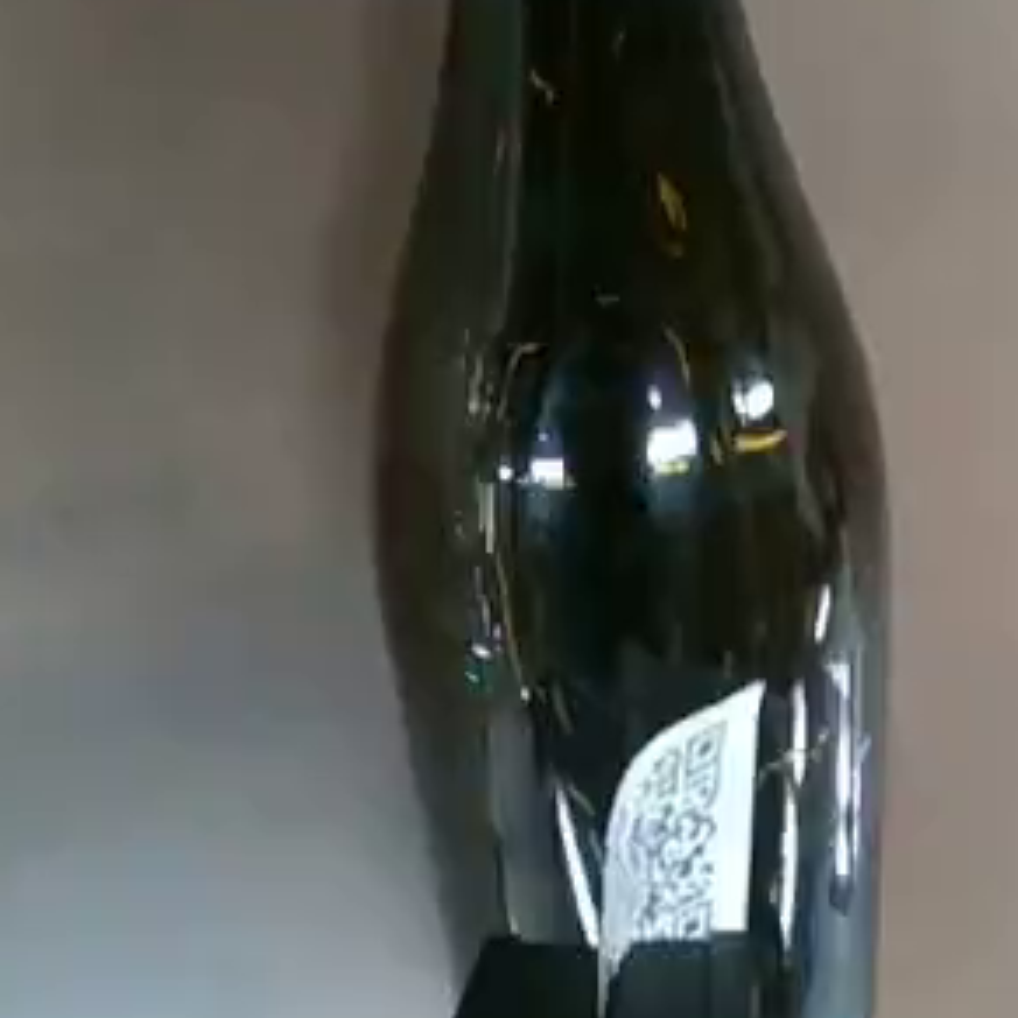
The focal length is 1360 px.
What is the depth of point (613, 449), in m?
0.187
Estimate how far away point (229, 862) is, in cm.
28.1
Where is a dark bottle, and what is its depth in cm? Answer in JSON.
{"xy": [631, 460], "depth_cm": 18.8}
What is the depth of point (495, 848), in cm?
21.2
